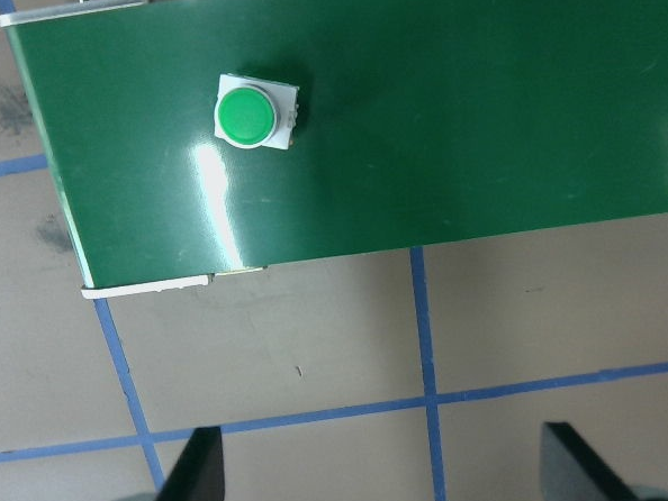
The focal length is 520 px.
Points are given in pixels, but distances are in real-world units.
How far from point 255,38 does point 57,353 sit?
0.973 ft

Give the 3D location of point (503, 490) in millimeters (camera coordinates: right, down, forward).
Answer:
(150, 213, 461)

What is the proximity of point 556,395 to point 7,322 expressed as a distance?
44.2cm

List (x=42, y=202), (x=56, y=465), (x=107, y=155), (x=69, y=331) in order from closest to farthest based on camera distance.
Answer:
(x=107, y=155) → (x=42, y=202) → (x=69, y=331) → (x=56, y=465)

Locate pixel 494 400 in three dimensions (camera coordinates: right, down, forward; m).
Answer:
(0.133, 0.124, 0.430)

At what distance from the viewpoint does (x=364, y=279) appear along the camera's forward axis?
1.291 feet

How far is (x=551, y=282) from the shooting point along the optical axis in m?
0.396

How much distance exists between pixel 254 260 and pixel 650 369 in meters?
0.338

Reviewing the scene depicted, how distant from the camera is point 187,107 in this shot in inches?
11.15

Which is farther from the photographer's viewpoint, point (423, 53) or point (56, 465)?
point (56, 465)

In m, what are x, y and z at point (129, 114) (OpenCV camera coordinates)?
(-0.111, -0.075, 0.284)

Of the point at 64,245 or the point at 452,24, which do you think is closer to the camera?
the point at 452,24

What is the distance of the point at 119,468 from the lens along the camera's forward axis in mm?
450

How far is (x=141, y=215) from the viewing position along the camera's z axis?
30.3cm

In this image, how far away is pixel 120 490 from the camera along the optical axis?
457 millimetres

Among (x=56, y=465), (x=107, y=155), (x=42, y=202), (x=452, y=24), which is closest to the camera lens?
(x=452, y=24)

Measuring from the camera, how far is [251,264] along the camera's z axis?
0.313 metres

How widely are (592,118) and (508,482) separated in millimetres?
327

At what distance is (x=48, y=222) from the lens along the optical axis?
1.237 ft

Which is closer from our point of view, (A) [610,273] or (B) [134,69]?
(B) [134,69]

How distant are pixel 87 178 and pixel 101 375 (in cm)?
19.4

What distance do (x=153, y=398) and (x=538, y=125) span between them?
0.352m

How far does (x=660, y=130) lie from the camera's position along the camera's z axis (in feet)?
0.949
